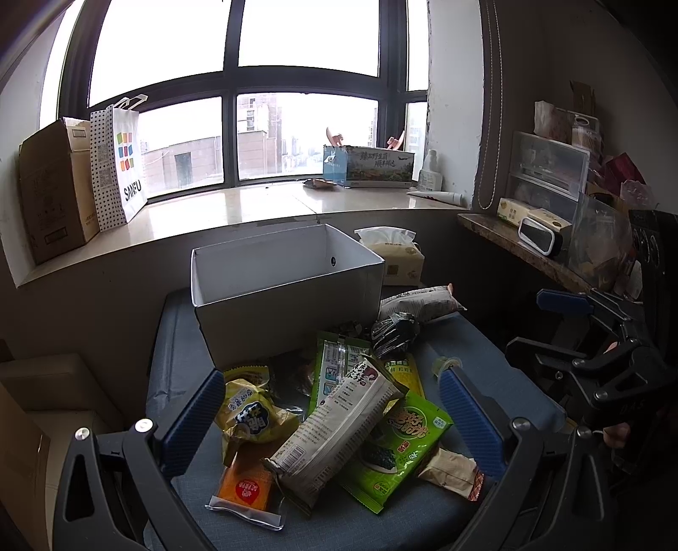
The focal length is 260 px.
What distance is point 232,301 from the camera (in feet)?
1.017

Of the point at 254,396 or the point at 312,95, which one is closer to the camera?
the point at 254,396

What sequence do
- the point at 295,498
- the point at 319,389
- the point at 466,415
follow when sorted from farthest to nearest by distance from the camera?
the point at 319,389
the point at 295,498
the point at 466,415

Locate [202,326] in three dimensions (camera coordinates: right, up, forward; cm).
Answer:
(-17.0, -4.2, 30.5)

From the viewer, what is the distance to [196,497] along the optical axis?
190mm

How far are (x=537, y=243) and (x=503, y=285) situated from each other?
2.124ft

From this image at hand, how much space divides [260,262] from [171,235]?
220 millimetres

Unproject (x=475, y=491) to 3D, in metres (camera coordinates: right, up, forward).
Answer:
(0.156, -0.219, 0.193)

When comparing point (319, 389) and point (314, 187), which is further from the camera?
point (314, 187)

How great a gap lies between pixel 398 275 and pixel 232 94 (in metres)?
0.946

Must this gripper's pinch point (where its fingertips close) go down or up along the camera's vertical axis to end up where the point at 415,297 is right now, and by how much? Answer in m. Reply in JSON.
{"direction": "up", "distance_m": 0.028}

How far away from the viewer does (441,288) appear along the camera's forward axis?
45.1 cm

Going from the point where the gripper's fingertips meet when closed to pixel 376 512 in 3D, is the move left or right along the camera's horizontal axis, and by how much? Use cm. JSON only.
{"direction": "right", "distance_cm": 4.3}

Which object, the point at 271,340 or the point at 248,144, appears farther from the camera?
the point at 248,144

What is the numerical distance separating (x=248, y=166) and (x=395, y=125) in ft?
2.318

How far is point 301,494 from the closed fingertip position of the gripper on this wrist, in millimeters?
177

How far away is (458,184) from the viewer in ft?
2.603

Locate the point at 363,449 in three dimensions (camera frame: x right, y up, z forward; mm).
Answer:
(32, -172, 250)

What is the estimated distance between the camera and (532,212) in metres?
0.588

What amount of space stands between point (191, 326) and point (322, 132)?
3.274 feet

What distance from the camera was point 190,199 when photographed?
0.795 metres

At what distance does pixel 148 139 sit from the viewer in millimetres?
715

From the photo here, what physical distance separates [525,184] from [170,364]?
1153 millimetres

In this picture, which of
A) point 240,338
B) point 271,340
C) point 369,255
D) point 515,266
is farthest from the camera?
point 515,266

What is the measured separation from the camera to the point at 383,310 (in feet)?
1.482

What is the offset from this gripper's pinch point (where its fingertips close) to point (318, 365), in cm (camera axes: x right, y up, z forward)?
(-2.0, -5.9, 20.0)

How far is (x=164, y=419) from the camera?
2.65 inches
